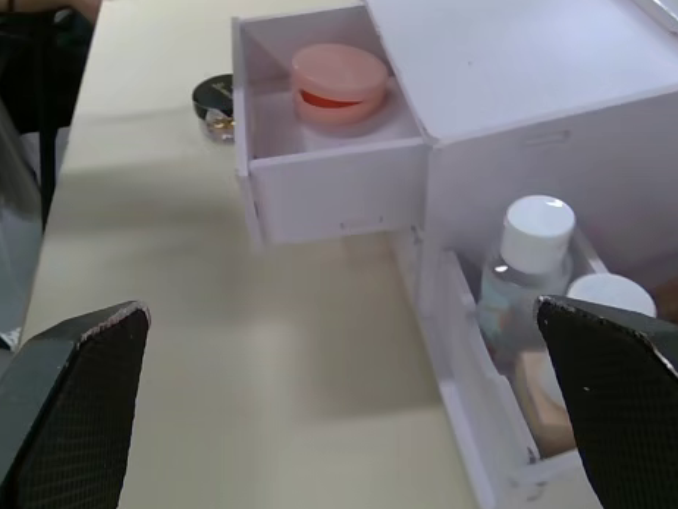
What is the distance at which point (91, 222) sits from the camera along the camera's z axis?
1.292ft

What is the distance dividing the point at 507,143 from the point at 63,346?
208 mm

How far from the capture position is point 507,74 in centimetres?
26.9

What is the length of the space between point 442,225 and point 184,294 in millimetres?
165

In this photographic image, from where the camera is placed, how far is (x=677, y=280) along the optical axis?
11.62 inches

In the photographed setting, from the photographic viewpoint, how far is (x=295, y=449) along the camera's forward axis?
0.28 m

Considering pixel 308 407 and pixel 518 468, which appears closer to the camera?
pixel 518 468

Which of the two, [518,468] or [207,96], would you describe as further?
[207,96]

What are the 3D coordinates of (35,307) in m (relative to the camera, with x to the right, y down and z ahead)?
(-0.188, 0.033, 0.342)

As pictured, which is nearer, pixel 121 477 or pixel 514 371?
pixel 121 477

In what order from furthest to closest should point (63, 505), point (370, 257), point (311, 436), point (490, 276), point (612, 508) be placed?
point (370, 257) > point (311, 436) > point (490, 276) > point (612, 508) > point (63, 505)

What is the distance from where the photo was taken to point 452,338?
0.28 m

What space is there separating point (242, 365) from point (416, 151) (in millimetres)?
147

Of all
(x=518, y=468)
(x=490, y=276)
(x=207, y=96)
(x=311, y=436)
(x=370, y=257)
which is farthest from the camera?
(x=207, y=96)

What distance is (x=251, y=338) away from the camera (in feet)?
1.05

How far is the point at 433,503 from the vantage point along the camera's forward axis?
25.5 centimetres

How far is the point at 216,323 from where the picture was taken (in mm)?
328

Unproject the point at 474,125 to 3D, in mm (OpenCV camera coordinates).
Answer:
(56, -53, 244)

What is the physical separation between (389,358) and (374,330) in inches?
0.76

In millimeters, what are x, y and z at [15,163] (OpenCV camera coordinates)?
(-679, -192, 1156)

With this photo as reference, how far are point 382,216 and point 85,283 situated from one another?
0.20 m

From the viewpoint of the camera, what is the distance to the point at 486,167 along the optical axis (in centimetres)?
24.9

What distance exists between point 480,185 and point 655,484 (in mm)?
192
